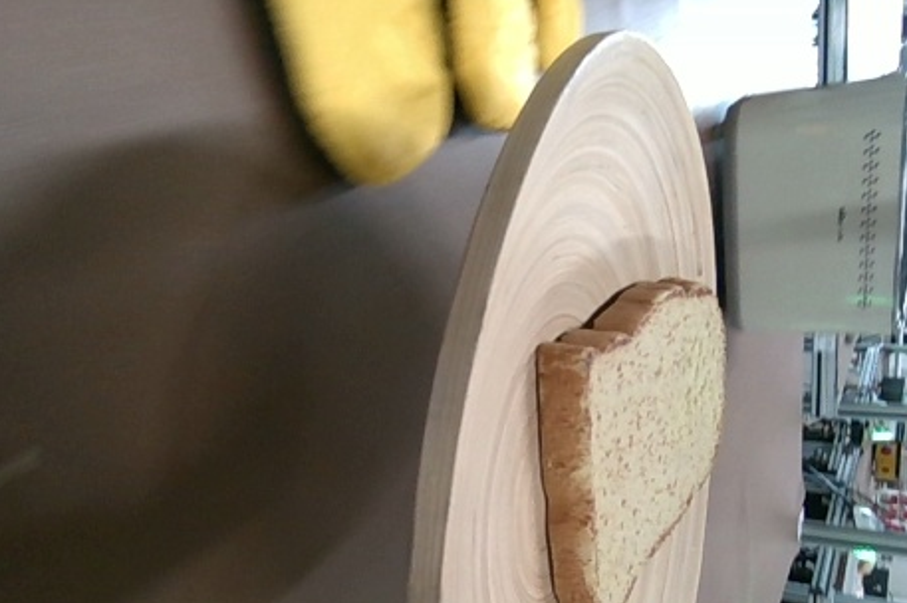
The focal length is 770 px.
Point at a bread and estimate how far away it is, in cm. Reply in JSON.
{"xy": [642, 439], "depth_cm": 27.6}
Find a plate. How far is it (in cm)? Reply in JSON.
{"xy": [515, 371], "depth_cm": 22.4}
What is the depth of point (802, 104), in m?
0.74
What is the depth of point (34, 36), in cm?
19.0
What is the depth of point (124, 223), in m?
0.21
